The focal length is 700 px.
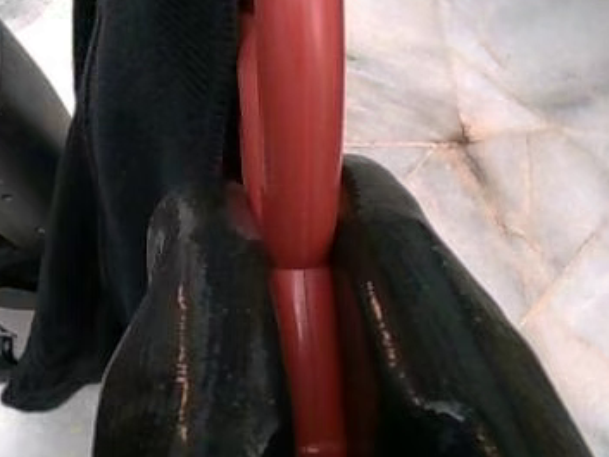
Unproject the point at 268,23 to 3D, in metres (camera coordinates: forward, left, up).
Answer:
(0.069, 0.004, 0.020)

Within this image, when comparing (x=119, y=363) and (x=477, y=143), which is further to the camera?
(x=477, y=143)

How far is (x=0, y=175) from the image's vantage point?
312 mm

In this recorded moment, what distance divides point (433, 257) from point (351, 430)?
0.019m

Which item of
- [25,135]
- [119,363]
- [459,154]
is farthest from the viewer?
[459,154]

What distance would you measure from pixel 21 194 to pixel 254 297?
0.303 m

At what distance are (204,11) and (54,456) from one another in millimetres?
733

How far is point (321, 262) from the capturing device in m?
0.076

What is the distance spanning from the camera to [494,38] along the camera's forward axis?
1129mm

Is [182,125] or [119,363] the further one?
[182,125]

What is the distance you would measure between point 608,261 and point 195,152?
0.979m

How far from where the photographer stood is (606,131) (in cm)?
108.6

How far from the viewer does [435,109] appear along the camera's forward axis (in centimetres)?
104.5

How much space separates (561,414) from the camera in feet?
0.211

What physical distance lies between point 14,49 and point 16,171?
0.190ft

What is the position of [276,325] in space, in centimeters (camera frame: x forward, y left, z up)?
(6.5, 0.3, -0.9)

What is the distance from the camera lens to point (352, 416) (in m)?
0.069

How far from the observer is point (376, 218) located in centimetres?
7.4

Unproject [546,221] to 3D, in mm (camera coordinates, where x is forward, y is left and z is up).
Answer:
(995, -325, 9)

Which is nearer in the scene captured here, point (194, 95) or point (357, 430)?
point (357, 430)

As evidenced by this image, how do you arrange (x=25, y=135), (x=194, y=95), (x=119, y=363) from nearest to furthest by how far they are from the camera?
1. (x=119, y=363)
2. (x=194, y=95)
3. (x=25, y=135)

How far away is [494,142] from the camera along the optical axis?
1.038 metres
